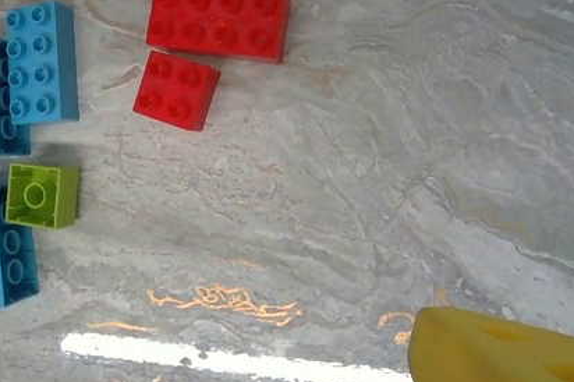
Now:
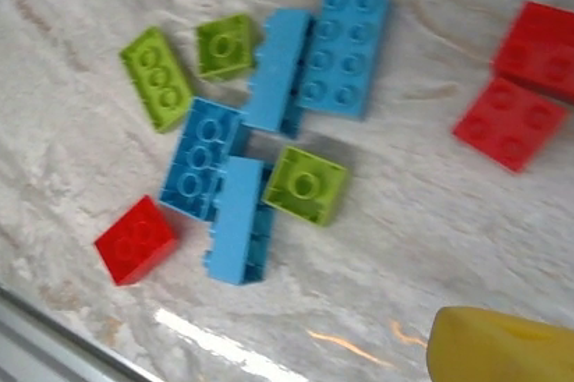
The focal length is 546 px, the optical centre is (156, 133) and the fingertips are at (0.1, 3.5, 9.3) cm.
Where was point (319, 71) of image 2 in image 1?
[18, 88]
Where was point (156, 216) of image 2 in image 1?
out of view
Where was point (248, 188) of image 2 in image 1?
out of view
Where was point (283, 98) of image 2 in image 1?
out of view
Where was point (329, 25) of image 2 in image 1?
[16, 43]
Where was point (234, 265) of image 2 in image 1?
out of view
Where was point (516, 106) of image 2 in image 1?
[172, 73]
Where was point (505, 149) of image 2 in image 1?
[175, 112]
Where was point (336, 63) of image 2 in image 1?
[30, 76]
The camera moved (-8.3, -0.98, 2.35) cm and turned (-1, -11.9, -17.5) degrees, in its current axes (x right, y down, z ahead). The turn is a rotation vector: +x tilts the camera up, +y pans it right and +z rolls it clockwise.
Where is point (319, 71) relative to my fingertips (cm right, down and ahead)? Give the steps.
In image 1: (18, 88)
Lens distortion: small
With the camera's turn undone = (18, 88) rotated by (1, 11.9, 17.5) degrees = (153, 58)
Shift in x = 153 − 319 = -166 px
Pixels from centre = 153 − 156 = -3 px
Depth = (focal length × move right − pixels from centre × move ahead) / shift = (546 × (-8.3) − (-3) × 2.35) / (-166) = (-4531.8 − (-7.05)) / (-166) = -4524.75 / (-166) = 27.3 cm
Right of the camera = (x − centre x) × depth / focal length = (319 − 156) × 27.3 / 546 = 8.2 cm
Down from the camera = (y − centre y) × depth / focal length = (71 − 133) × 27.3 / 546 = -3.1 cm
From the fingertips = (right, down, depth) − fingertips = (8.2, -3.1, 27.3) − (0.1, 3.5, 9.3) = (8.1, -6.6, 18.0) cm
Is that point where the fingertips would close? no
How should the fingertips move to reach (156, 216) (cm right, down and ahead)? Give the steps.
In image 1: out of view, so can't triangulate
Depth by eye ≈ 30.9 cm
Right of the camera = (x − centre x) × depth / focal length = (156 − 156) × 30.9 / 546 = 0.0 cm
Down from the camera = (y − centre y) × depth / focal length = (216 − 133) × 30.9 / 546 = 4.7 cm
From the fingertips = (right, down, depth) − fingertips = (0.0, 4.7, 30.9) − (0.1, 3.5, 9.3) = (-0.1, 1.2, 21.6) cm
Is that point where the fingertips would close? no
